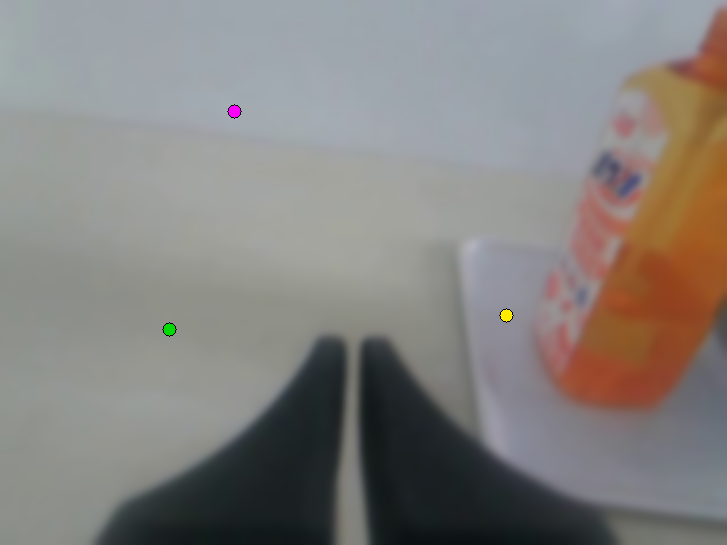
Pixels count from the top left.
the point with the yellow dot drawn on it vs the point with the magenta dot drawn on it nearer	point with the yellow dot drawn on it
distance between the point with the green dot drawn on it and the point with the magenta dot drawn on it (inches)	13.0
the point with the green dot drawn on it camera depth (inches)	15.3
